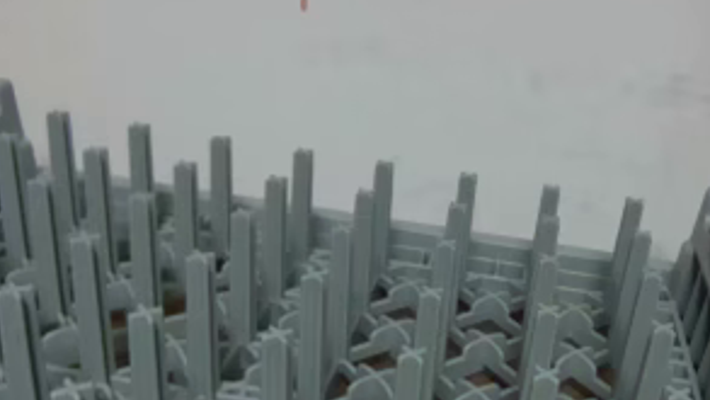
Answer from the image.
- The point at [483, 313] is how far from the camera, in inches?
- 19.3 in
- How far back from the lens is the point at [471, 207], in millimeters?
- 506 mm
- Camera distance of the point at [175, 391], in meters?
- 0.407 m
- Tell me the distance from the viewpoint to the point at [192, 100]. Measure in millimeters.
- 650 mm
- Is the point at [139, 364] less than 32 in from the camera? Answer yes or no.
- yes
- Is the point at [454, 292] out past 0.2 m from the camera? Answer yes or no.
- yes
